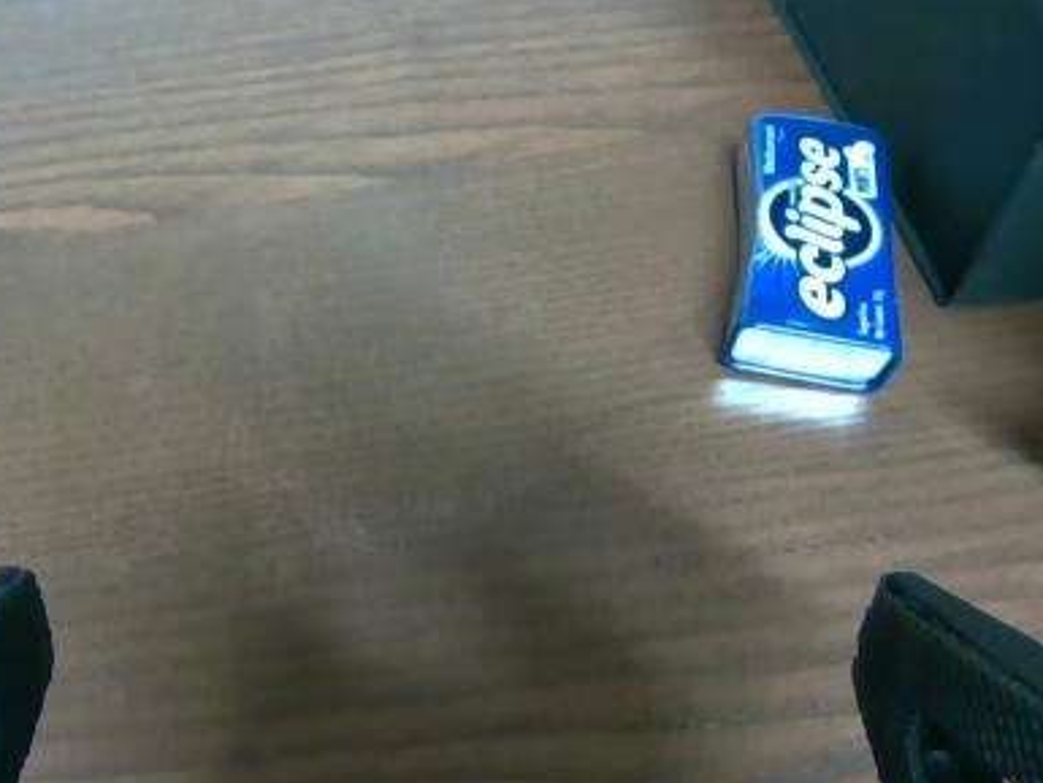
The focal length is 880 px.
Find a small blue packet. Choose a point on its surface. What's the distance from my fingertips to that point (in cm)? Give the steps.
Where the fingertips would meet: pixel (437, 619), depth ≈ 9.5 cm
Small blue packet: pixel (814, 329), depth ≈ 21.0 cm
Forward = object depth − fingertip depth = 21.0 − 9.5 = 11.5 cm
Right of the fingertips ≈ 8.9 cm
Down from the fingertips ≈ -2.9 cm
Total distance = √(forward² + right² + down²) = √(11.5² + 8.9² + (-2.9)²) = 14.8 cm
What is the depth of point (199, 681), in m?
0.191
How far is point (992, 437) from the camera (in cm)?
21.3
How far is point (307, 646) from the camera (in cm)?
19.4
